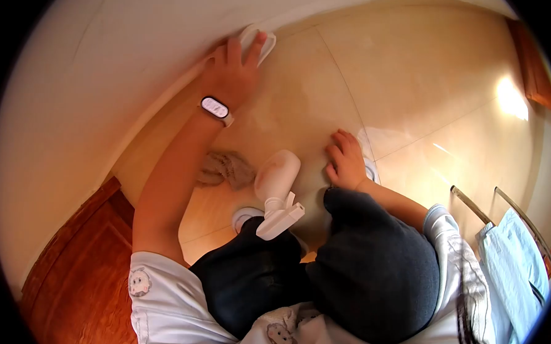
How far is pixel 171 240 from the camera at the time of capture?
0.206 meters

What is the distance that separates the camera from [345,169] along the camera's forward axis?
1.240ft

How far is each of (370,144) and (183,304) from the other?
474 mm

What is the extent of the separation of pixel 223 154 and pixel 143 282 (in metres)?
0.332

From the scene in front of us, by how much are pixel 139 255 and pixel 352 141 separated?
1.399 ft

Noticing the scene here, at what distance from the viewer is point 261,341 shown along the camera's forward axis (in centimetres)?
13.2

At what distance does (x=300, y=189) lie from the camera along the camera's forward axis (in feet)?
1.594

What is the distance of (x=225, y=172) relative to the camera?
0.421 metres

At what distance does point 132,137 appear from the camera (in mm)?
329

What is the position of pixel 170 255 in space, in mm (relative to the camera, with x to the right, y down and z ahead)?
(-132, 102, 193)

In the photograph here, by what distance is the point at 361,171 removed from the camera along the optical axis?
1.263 feet

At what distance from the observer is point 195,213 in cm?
82.6

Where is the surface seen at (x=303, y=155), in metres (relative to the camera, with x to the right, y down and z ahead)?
(0.066, -0.040, 0.453)

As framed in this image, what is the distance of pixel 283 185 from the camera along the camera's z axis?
13.61 inches

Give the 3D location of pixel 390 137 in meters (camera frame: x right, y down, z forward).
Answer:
(0.289, -0.091, 0.410)
